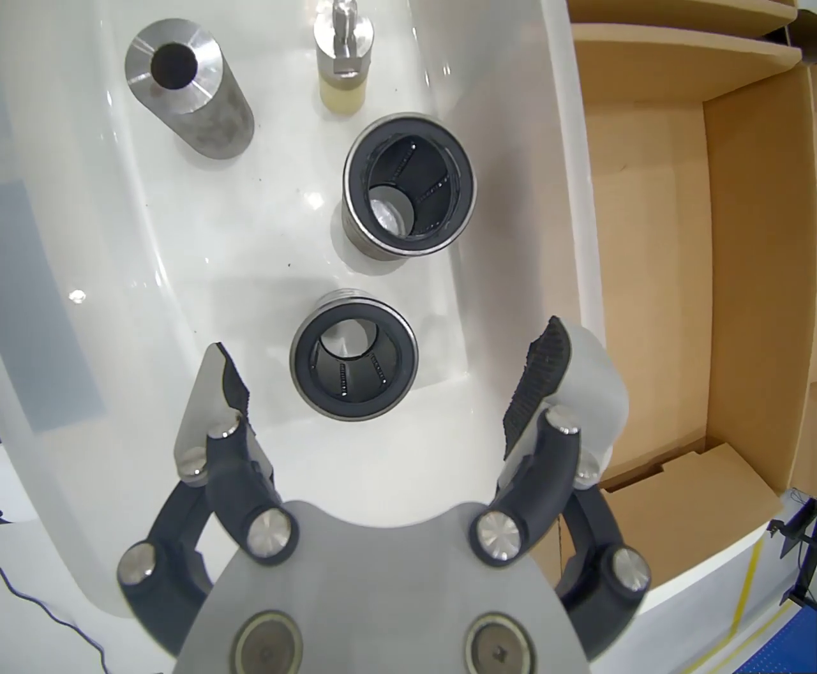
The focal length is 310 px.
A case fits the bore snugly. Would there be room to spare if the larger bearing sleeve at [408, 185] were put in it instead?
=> no
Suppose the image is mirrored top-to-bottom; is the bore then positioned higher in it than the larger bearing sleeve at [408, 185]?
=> no
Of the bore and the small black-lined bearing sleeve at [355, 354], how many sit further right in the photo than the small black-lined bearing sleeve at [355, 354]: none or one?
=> none
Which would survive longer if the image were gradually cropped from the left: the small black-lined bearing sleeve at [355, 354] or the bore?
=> the small black-lined bearing sleeve
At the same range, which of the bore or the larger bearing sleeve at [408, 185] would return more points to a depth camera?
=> the larger bearing sleeve
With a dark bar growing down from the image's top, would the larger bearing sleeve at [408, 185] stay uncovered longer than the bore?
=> yes
